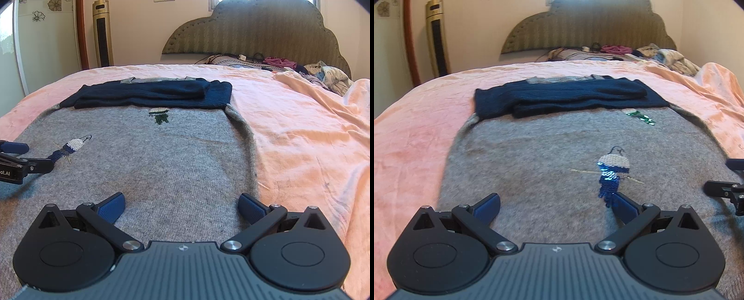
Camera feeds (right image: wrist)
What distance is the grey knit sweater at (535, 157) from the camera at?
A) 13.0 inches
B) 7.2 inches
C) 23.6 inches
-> B
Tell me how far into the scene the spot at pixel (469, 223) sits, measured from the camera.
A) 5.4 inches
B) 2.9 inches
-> B
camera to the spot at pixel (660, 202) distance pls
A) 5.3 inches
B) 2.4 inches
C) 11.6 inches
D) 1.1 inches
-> A
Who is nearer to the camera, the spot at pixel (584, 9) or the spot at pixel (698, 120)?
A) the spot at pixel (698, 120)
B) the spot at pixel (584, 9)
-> A
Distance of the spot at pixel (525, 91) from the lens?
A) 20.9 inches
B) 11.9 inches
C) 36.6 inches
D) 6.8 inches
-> B
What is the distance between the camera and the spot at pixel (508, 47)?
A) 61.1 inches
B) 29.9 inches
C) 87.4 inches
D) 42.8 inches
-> D
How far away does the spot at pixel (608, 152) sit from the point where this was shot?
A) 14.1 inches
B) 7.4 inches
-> B
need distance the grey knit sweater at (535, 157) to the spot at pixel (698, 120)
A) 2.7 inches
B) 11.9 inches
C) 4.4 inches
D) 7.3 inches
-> B
